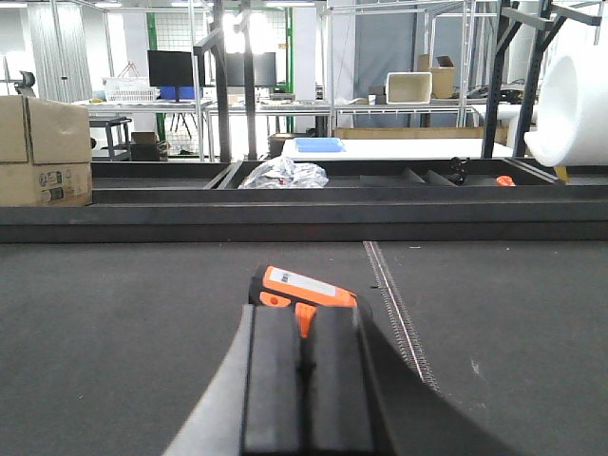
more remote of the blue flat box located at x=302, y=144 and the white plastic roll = the blue flat box
